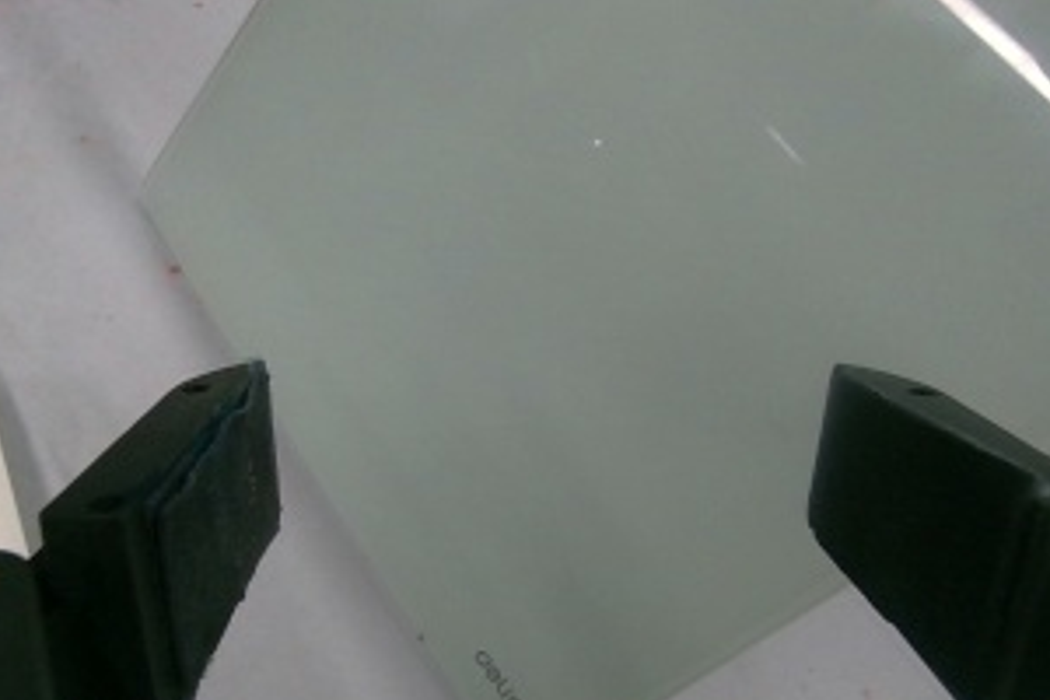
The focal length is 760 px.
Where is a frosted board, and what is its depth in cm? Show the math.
Position in the image: (572, 197)
Edge pixels: (299, 446), (961, 25)
Size in pixels = √((961 - 299)² + (446 - 25)²) = 785 px
Actual size ≈ 18.1 cm
Distance = focal length × actual size / size in pixels = 760 × 18.1 / 785 = 17.5 cm
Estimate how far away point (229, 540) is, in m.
0.082
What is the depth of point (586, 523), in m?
0.178
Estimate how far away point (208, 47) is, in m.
0.315
